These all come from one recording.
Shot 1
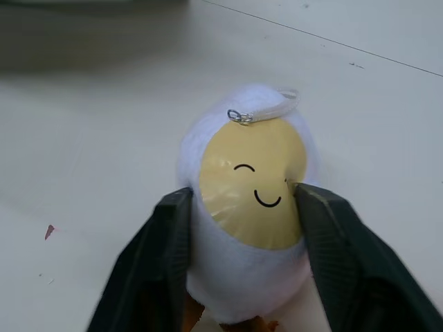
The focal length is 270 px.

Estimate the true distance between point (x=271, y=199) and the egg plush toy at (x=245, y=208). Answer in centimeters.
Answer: approximately 1.0 centimetres
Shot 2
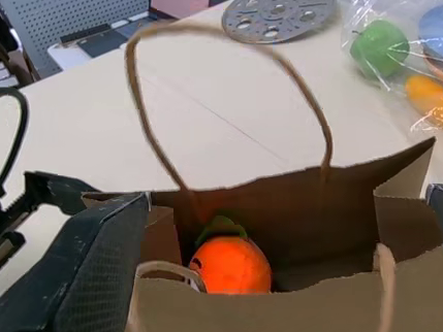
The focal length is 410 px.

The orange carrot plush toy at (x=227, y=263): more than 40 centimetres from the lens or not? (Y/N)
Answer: N
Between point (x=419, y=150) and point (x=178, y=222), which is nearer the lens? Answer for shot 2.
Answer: point (x=419, y=150)
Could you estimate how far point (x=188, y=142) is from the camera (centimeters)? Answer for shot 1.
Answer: approximately 10.9 centimetres
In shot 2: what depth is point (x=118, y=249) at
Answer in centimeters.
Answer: approximately 8.3 centimetres
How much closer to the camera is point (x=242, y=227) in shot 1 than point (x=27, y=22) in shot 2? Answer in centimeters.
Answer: 122.2 centimetres
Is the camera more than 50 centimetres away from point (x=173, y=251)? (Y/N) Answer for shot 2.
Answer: N
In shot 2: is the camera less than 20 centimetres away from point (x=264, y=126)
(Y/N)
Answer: N
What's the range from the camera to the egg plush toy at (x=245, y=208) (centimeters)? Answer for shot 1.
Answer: approximately 8.7 centimetres
